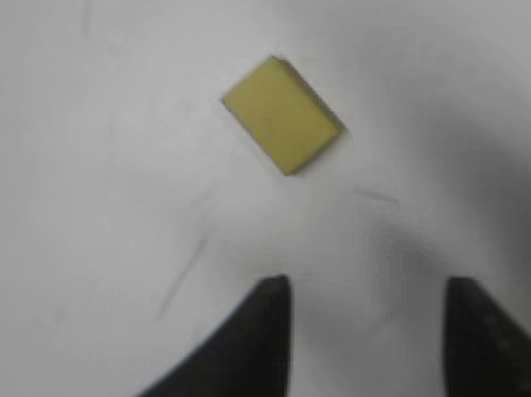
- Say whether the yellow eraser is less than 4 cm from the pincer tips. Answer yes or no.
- No
